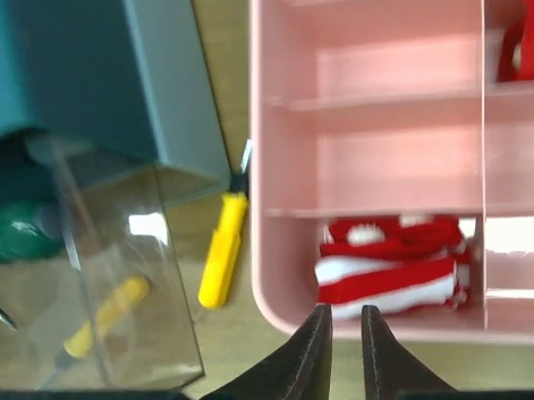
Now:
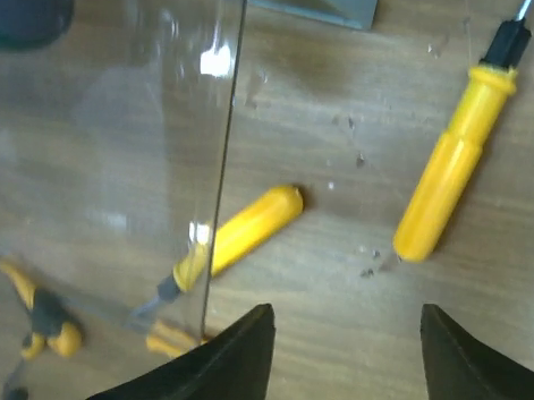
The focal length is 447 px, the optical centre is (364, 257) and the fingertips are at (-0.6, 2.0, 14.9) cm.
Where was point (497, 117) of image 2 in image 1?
[240, 219]
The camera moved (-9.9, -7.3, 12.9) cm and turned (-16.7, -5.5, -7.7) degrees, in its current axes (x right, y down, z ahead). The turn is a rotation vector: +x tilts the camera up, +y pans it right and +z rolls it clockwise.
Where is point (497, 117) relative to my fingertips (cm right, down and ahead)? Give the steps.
Match in image 1: (240, 219)
Lens distortion: small
Corrected for the turn = (240, 219) rotated by (16.7, 5.5, 7.7) degrees = (293, 68)
Parallax in x = 293 - 497 = -204 px
Pixels from centre = 293 - 364 = -71 px
Depth = (focal length * move right - pixels from centre * move ahead) / parallax = (447 * (-9.9) - (-71) * 12.9) / (-204) = (-4425.3 - (-915.9)) / (-204) = -3509.4 / (-204) = 17.2 cm
Right of the camera = (x - centre x) * depth / focal length = (497 - 364) * 17.2 / 447 = 5.1 cm
Down from the camera = (y - centre y) * depth / focal length = (117 - 257) * 17.2 / 447 = -5.4 cm
Offset = (right, down, depth) - fingertips = (5.1, -5.4, 17.2) - (-0.6, 2.0, 14.9) = (5.7, -7.4, 2.3) cm
Is that point where the fingertips would close? no
